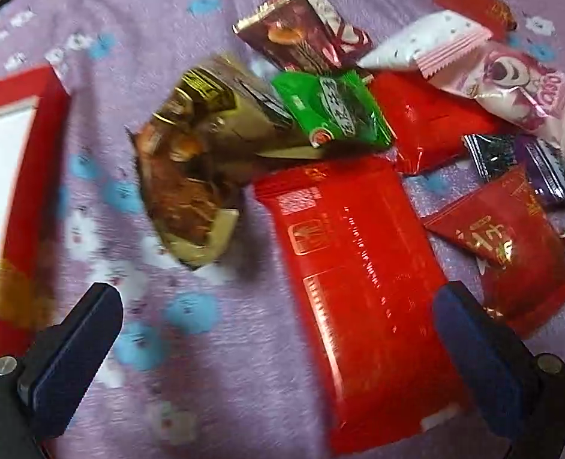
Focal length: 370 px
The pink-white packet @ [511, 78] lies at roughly 13 cm from the camera.
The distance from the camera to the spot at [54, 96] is 18 cm.
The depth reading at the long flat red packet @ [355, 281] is 13 cm.
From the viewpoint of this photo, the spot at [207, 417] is 12 cm away.
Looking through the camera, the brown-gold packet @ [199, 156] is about 14 cm away.
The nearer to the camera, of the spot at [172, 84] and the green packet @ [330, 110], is the green packet @ [330, 110].
